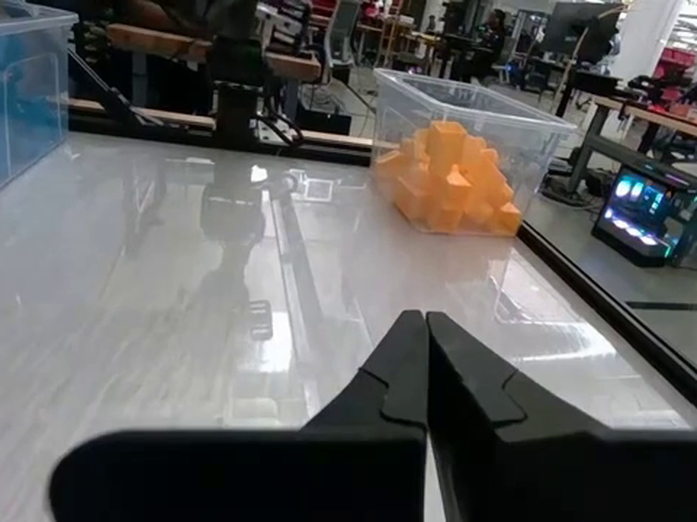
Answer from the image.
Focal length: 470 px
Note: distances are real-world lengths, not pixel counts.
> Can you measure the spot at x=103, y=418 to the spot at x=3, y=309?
11.7 centimetres.
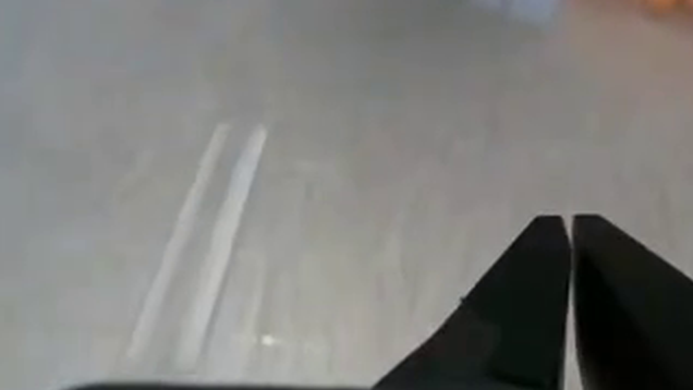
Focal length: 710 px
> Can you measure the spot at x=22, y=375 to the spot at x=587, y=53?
37.5 centimetres.
